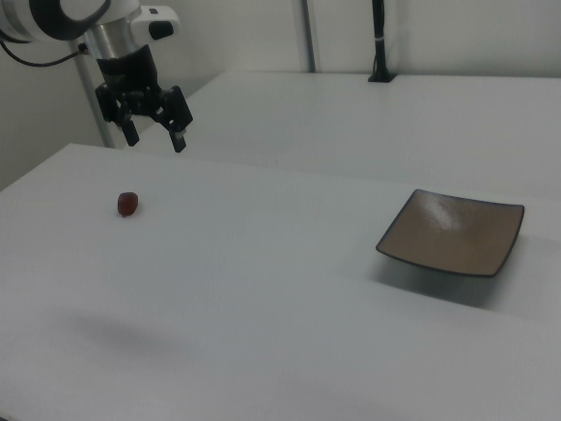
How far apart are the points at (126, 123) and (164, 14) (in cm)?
19.4
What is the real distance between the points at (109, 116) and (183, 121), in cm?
13.5
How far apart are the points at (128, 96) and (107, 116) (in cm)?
7.1
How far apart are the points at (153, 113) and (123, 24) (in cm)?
13.7
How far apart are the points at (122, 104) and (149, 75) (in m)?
0.072
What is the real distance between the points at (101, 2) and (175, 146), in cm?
24.6
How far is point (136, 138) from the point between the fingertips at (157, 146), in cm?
4.5
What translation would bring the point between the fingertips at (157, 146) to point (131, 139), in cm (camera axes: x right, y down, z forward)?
-4.3, -1.2, 1.0
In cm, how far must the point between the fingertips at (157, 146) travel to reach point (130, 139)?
4.6
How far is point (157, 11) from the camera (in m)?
0.808
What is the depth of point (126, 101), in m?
0.857
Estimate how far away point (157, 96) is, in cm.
84.1
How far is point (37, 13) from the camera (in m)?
0.655
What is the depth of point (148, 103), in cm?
85.0
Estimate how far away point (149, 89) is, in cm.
83.3
